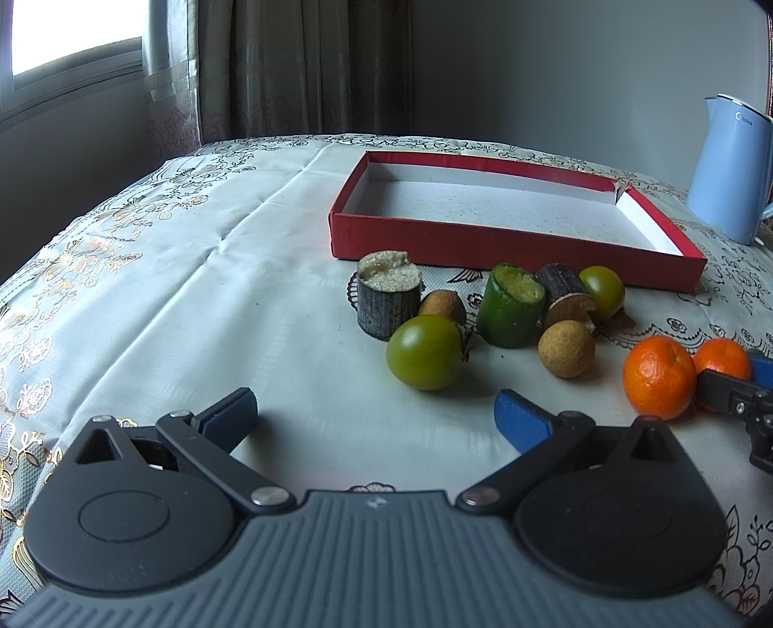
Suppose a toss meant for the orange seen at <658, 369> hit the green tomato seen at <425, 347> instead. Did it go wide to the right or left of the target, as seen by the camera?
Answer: left
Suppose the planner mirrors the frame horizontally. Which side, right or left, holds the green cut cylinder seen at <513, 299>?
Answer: left
